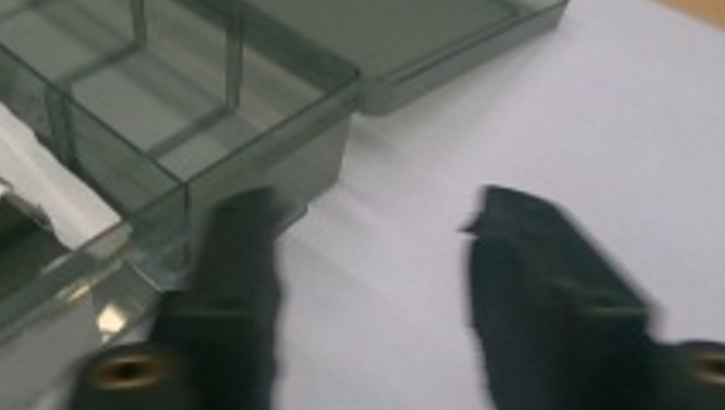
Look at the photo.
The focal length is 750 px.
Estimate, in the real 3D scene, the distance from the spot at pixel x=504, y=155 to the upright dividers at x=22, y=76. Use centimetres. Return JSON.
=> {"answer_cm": 15.2}
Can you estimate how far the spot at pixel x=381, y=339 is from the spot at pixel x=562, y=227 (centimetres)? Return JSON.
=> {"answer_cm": 11.1}
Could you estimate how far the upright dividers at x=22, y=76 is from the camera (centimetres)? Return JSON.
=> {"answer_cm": 19.4}
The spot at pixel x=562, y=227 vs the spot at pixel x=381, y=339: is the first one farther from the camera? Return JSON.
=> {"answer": false}
